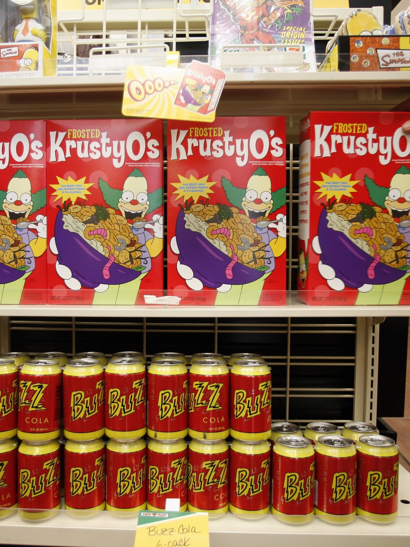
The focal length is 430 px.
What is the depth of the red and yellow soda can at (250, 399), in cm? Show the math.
Edge pixels: (250, 358), (250, 440)
Physical size ~ 19.1 cm
Apparent size = 440 - 358 = 82 px
Depth = focal length * physical size / apparent size = 430 * 19.1 / 82 = 100.2 cm
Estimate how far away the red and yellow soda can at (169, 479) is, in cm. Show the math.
Edge pixels: (163, 440), (163, 509)
Physical size ~ 16.3 cm
Apparent size = 509 - 440 = 69 px
Depth = focal length * physical size / apparent size = 430 * 16.3 / 69 = 101.6 cm
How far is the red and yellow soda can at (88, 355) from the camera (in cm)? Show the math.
Edge pixels: (75, 353), (107, 362)
Physical size ~ 9.0 cm
Apparent size = sqrt((107 - 75)**2 + (362 - 353)**2) = 33 px
Depth = focal length * physical size / apparent size = 430 * 9.0 / 33 = 117.3 cm
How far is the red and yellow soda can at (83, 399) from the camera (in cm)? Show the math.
Edge pixels: (83, 358), (83, 440)
Physical size ~ 19.3 cm
Apparent size = 440 - 358 = 82 px
Depth = focal length * physical size / apparent size = 430 * 19.3 / 82 = 101.2 cm
